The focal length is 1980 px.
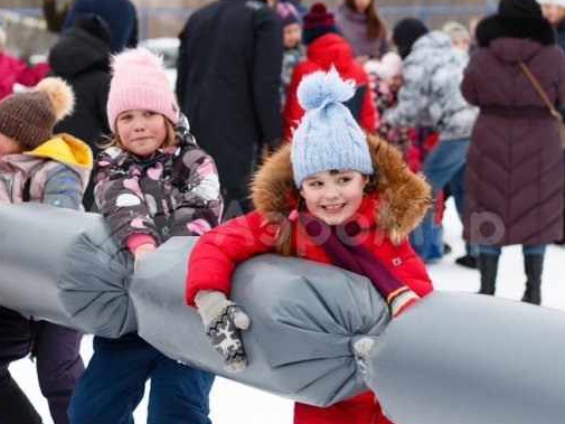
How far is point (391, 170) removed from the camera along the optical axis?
432 cm

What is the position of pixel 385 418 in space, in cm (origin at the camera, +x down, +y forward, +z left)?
(44, 420, -22)

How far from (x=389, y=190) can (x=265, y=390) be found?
1.68 ft

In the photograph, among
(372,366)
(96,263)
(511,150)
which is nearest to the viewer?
(372,366)

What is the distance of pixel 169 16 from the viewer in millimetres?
34467

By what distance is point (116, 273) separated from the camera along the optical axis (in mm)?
4970

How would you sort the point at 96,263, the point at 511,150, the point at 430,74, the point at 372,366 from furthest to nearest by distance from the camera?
1. the point at 430,74
2. the point at 511,150
3. the point at 96,263
4. the point at 372,366

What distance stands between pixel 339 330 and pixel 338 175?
48 cm

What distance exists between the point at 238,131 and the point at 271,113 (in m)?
0.21

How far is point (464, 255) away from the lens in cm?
1240

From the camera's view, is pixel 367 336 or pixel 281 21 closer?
pixel 367 336

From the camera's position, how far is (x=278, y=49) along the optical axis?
33.3 feet

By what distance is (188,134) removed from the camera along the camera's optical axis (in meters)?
5.53

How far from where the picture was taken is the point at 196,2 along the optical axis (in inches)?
2082

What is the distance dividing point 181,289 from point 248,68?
5.92m

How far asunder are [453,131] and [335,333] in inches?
295

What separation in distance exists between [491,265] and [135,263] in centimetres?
530

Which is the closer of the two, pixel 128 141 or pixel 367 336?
pixel 367 336

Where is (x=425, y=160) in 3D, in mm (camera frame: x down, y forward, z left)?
(-306, 11756, -851)

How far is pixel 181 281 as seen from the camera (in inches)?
175

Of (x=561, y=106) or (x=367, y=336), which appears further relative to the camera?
(x=561, y=106)

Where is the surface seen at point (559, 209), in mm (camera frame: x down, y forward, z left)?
(-11, 9640, -1353)

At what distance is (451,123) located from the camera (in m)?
11.3
